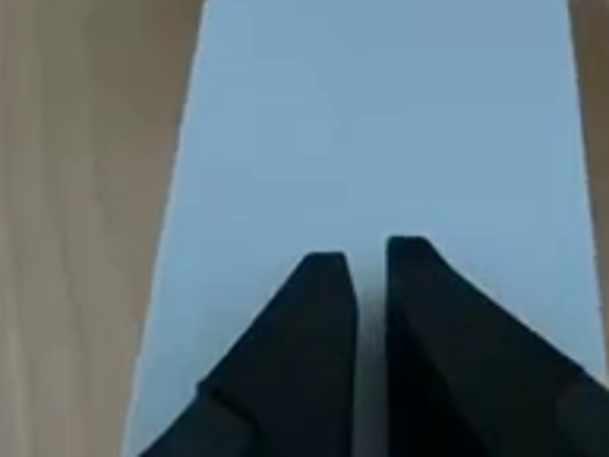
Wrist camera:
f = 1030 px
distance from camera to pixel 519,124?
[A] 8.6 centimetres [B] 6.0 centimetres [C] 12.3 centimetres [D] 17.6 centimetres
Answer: [C] 12.3 centimetres
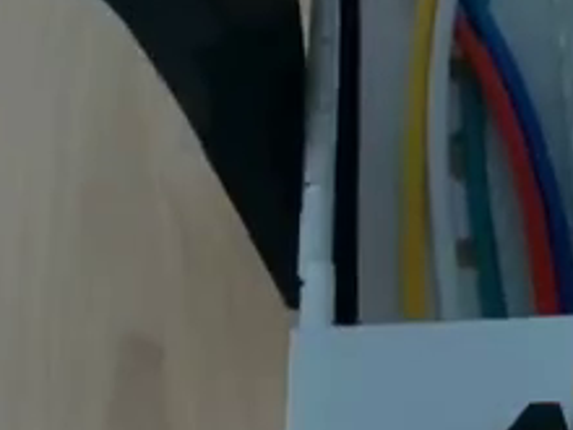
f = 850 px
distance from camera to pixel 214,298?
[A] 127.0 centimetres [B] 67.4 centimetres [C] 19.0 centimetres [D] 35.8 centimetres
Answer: [C] 19.0 centimetres
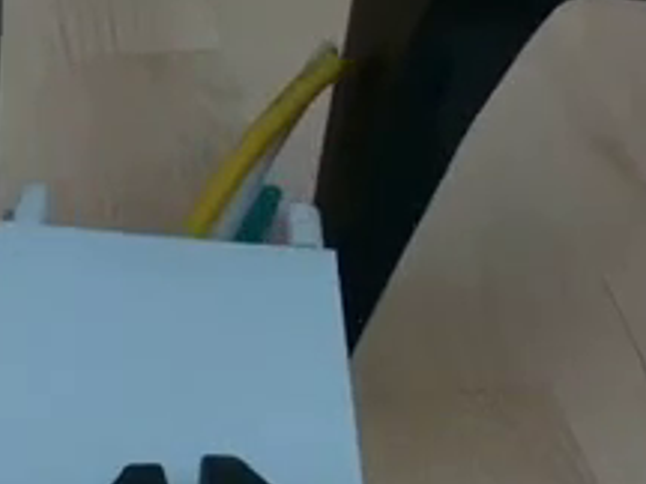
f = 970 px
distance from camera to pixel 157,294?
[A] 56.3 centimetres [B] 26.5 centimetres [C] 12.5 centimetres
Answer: [C] 12.5 centimetres
